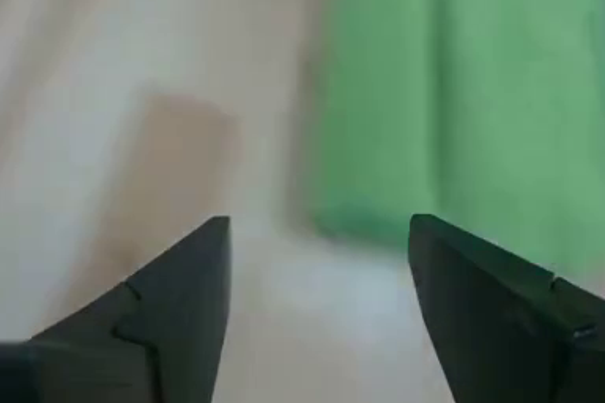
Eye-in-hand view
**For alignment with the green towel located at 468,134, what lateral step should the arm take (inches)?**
Best guess: 2.6 in to the right.

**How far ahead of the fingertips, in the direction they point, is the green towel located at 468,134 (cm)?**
Around 9.1 cm forward.

